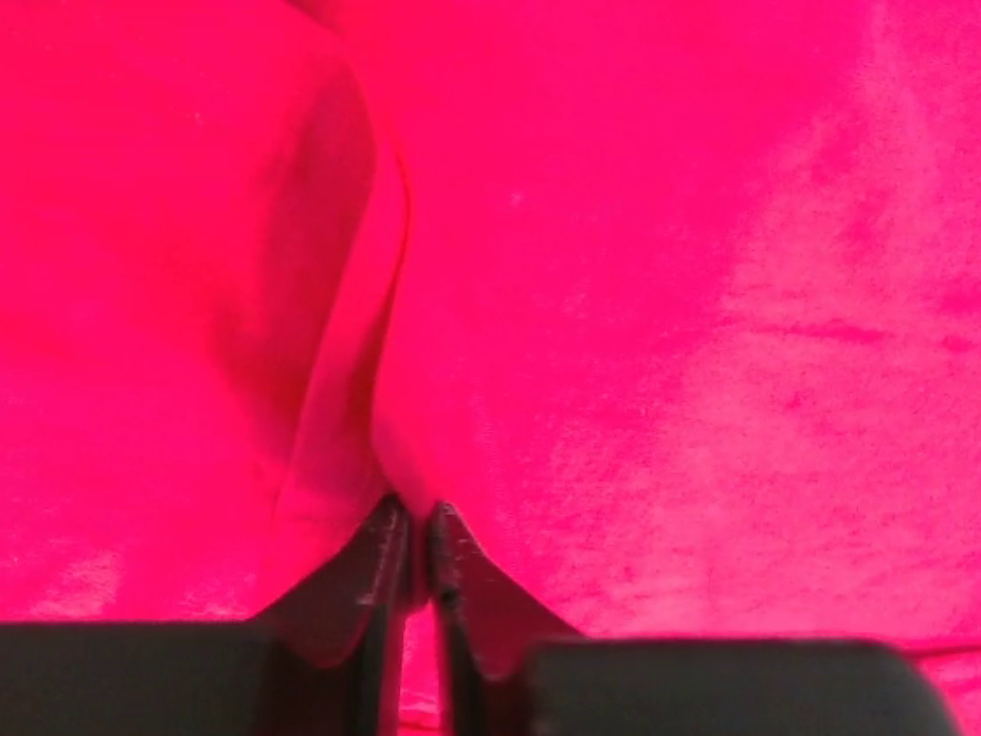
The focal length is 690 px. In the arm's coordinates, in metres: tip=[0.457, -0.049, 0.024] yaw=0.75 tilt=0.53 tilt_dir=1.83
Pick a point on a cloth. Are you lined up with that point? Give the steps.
Cloth: pixel (618, 280)
Where the gripper would land: (418, 516)
Error right in the image ≈ 0.044 m
Error up in the image ≈ 0.049 m
Image right, in the arm's axes = (cos(yaw), sin(yaw)) = (cos(0.75), sin(0.75)) = (0.732, 0.682)
Image up, in the arm's axes = (-sin(yaw), cos(yaw)) = (-0.682, 0.732)
Move = error right * image right + error up * image up = 0.044 * (0.732, 0.682) + 0.049 * (-0.682, 0.732) = (-0.001, 0.066) m
Target = tip + move = (0.457, -0.049) + (-0.001, 0.066) = (0.456, 0.017) m
Distance to move = sqrt((-0.001)^2 + 0.066^2) = 0.066 m
Lined up (within 0.02 m)? 0.066 >= 0.02, so no
